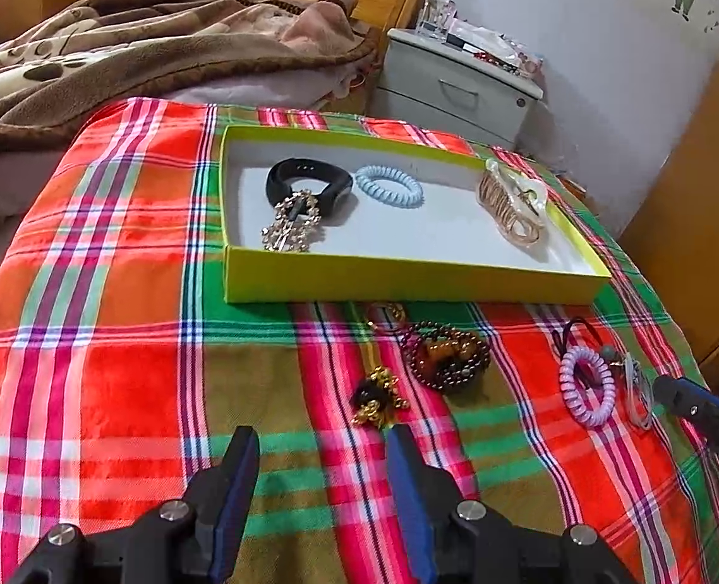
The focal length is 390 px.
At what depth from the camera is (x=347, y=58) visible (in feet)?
2.25

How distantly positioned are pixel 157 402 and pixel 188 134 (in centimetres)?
23.7

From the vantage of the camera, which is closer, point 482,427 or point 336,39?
point 482,427

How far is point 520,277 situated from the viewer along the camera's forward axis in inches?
8.69

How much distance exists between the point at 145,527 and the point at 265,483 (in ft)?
0.23

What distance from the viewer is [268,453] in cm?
13.4

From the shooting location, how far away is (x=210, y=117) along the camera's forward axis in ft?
1.03

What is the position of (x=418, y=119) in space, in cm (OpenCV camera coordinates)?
(15.8, -44.4, 92.4)

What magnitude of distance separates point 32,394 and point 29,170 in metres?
0.32

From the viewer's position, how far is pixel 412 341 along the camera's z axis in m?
0.19

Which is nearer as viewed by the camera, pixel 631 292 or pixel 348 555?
pixel 348 555

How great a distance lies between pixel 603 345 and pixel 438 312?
13.2cm

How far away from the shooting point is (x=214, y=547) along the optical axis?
0.201 feet

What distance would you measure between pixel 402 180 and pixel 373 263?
0.509ft

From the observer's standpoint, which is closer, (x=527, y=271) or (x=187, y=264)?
(x=187, y=264)

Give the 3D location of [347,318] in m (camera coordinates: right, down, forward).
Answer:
(-0.006, 0.013, 0.196)

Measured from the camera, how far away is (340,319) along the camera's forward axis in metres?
0.19

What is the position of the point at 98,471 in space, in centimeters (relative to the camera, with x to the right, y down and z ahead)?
(-9.3, 6.3, 10.5)

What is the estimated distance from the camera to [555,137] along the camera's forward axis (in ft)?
3.67

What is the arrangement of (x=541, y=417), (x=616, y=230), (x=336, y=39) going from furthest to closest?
(x=616, y=230), (x=336, y=39), (x=541, y=417)

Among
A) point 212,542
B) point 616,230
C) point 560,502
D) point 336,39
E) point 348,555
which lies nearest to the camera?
point 212,542

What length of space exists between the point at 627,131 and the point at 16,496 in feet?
5.35

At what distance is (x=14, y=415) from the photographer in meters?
0.10
